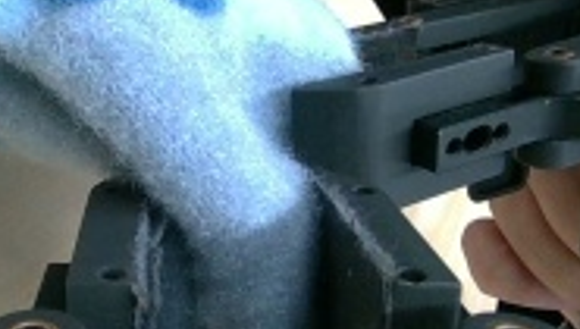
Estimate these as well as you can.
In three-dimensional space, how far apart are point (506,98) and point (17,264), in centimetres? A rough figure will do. 11 centimeters
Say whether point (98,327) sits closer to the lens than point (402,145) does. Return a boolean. true
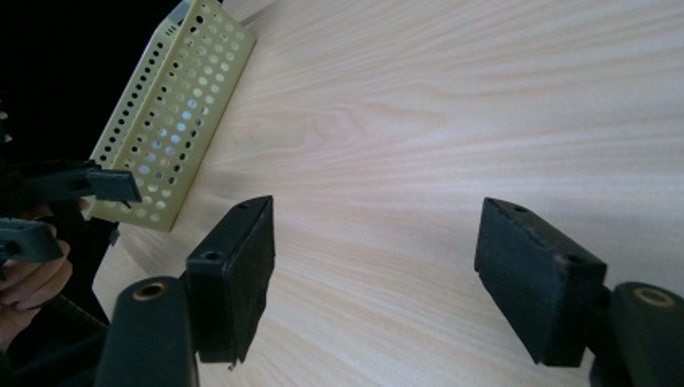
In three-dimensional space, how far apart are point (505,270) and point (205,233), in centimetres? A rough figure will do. 31 centimeters
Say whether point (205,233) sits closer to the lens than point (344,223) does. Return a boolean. false
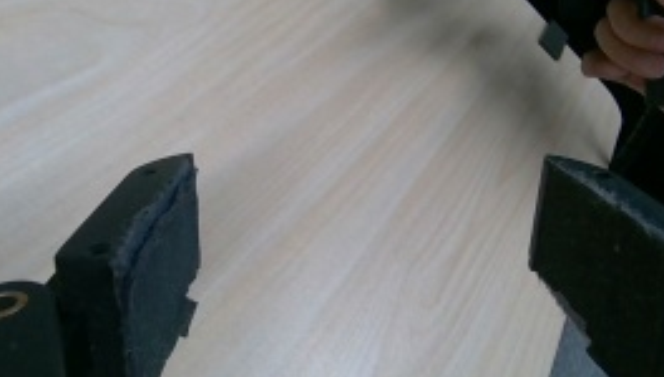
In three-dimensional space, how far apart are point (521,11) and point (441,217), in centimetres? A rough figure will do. 24 centimeters
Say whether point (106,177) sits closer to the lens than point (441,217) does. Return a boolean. true
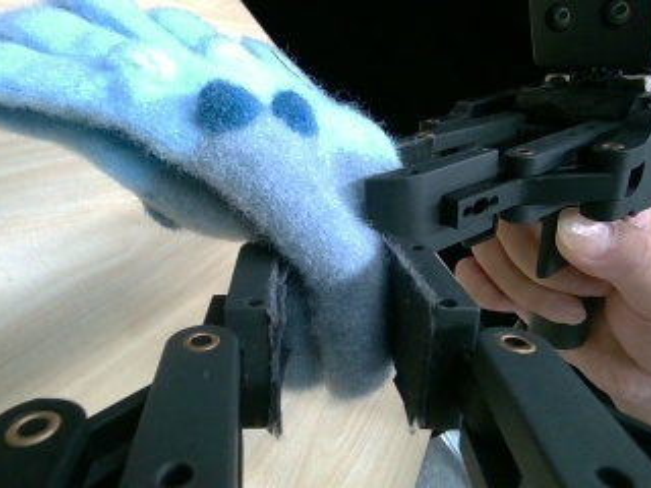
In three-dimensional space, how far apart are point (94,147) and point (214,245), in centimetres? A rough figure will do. 20 centimeters
